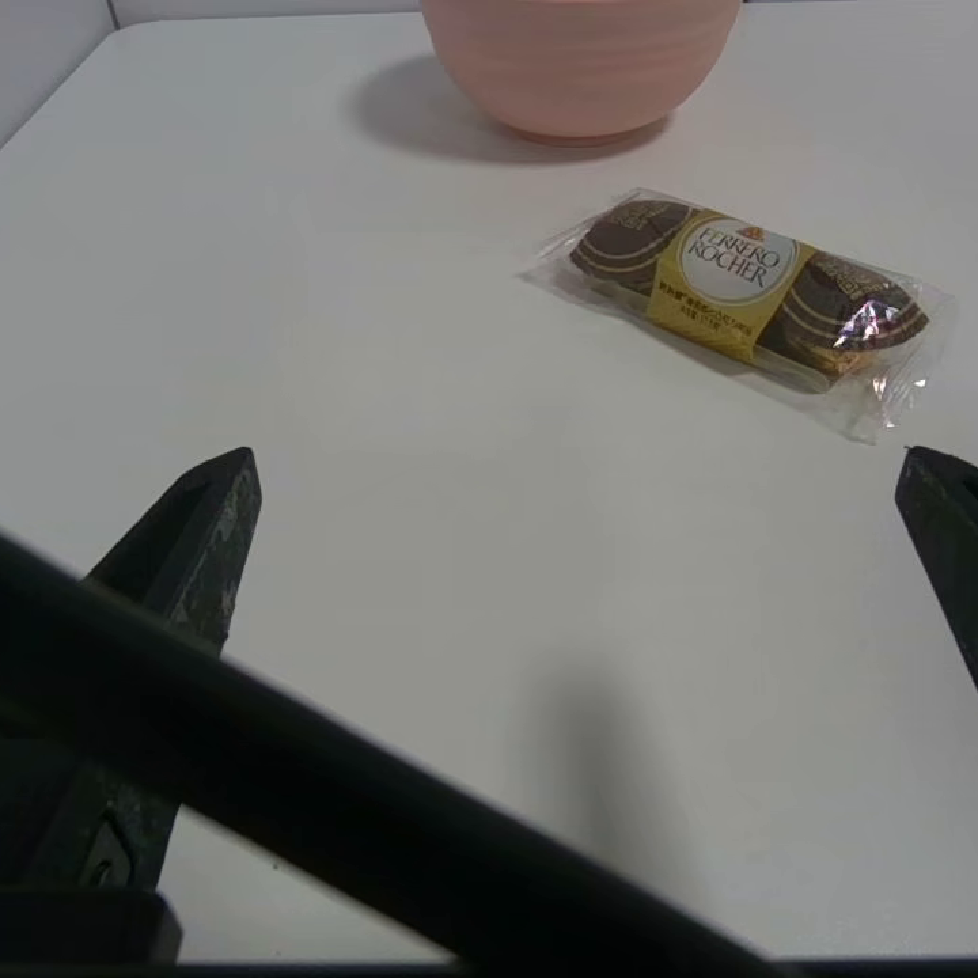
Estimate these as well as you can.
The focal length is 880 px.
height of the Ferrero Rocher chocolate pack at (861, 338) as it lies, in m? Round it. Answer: roughly 0.03 m
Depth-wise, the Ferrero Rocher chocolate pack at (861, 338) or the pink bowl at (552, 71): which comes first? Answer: the Ferrero Rocher chocolate pack
